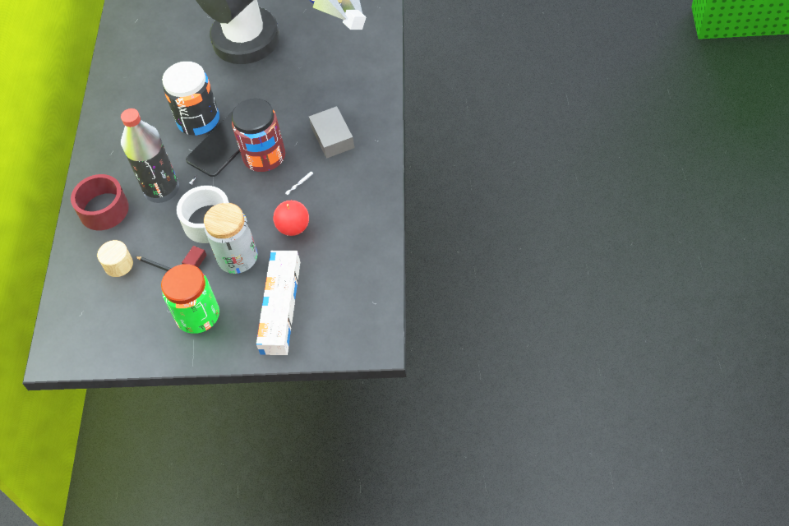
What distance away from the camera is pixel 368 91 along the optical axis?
2055mm

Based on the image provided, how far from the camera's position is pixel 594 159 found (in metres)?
2.840

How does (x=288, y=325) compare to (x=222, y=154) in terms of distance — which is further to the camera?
(x=222, y=154)

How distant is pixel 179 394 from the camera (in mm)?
2554

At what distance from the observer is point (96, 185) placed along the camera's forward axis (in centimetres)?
194.5

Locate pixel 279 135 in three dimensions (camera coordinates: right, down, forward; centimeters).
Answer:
(-20.8, -23.1, 192.3)

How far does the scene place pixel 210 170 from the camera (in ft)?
6.457

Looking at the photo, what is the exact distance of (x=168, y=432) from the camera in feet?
8.204

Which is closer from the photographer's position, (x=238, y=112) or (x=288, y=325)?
(x=288, y=325)

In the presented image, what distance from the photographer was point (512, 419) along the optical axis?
8.037ft

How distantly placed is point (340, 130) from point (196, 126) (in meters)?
0.275

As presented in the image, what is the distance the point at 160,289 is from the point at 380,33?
69.8 centimetres

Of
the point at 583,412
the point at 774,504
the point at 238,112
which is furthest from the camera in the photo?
the point at 583,412

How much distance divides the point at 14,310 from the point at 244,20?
76.0 cm

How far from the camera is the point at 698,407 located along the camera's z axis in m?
2.430

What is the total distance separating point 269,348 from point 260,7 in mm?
782

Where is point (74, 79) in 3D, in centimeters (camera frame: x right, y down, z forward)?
(-77.8, -44.6, 258.8)

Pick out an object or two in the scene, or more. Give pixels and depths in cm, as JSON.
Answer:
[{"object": "bottle", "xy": [148, 159], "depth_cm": 184.5}, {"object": "cube", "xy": [354, 20], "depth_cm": 182.9}]
